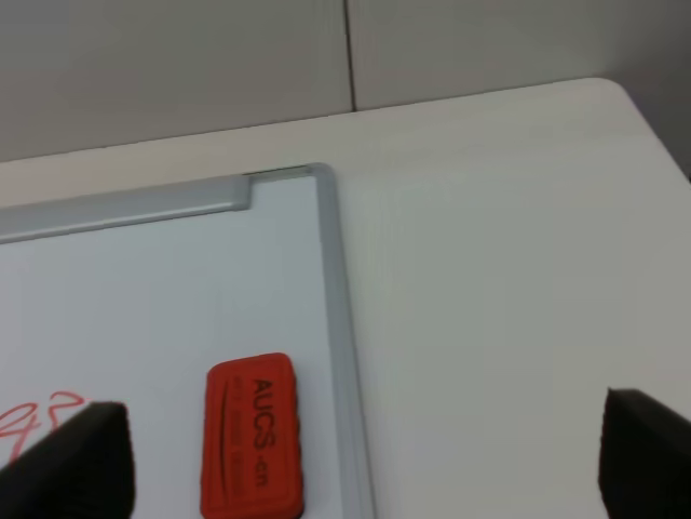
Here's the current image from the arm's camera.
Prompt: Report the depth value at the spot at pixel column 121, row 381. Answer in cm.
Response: 45.8 cm, roughly.

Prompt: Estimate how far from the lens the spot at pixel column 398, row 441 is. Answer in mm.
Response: I'd say 411 mm.

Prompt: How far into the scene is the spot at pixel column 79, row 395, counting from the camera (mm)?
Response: It's roughly 453 mm from the lens.

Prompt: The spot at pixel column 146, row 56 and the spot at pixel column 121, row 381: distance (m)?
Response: Around 0.322 m, point to point.

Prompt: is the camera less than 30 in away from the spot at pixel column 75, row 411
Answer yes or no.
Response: yes

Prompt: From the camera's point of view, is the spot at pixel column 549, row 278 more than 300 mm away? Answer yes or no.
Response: yes

